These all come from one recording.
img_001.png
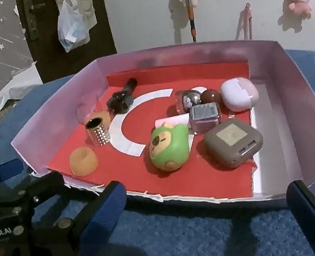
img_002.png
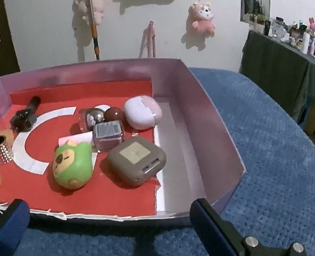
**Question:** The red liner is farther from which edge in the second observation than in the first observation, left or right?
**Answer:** Right.

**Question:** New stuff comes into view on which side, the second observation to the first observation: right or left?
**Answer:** Left.

